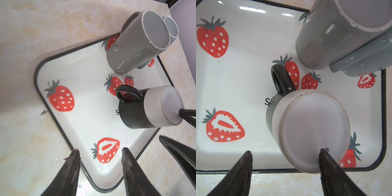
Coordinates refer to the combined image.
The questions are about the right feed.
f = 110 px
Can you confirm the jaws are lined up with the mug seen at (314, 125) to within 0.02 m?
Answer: No
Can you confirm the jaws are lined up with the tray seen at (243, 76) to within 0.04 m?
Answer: No
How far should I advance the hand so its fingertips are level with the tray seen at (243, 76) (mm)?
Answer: 120
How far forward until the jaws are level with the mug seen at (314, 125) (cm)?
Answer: 1.3
